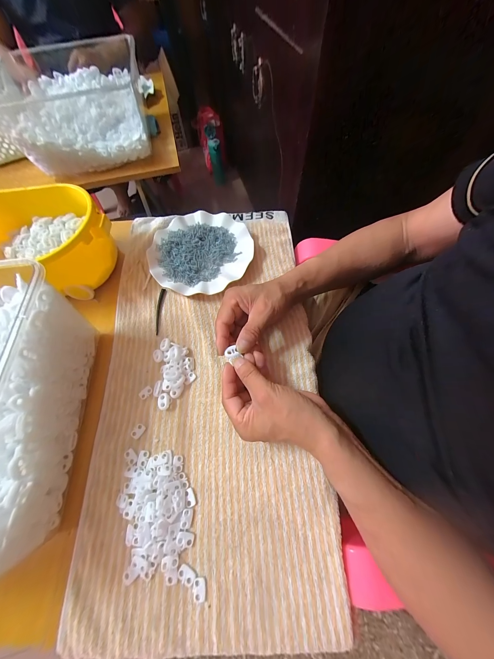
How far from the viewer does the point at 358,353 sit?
1.120 feet

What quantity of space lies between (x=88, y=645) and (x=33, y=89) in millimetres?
1038

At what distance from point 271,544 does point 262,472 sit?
67mm

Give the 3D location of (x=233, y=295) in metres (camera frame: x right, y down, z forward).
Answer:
(-0.017, -0.043, 0.283)

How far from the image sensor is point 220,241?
409mm

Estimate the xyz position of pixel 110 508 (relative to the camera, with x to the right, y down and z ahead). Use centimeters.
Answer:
(-16.3, 21.4, 26.2)

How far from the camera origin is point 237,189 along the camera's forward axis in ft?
5.732

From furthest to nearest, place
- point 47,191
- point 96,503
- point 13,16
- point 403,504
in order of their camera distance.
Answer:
point 13,16 → point 47,191 → point 96,503 → point 403,504

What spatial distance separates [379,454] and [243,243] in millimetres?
374

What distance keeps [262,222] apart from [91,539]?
21.09 inches

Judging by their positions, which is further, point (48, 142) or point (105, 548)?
point (48, 142)

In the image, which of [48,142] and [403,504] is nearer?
[403,504]

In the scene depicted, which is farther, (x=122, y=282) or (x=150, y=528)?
(x=122, y=282)

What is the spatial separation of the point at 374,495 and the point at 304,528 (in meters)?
0.100

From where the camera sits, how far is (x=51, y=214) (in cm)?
39.8

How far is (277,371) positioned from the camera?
321mm

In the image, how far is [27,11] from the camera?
0.696 metres

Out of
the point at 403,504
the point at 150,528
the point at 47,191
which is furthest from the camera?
the point at 47,191

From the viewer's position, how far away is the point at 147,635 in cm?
21.7

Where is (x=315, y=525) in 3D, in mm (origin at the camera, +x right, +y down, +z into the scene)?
(77, 220, 246)

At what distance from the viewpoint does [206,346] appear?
1.095 feet

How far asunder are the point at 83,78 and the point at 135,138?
239 mm

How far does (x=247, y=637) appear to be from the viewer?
0.213 meters
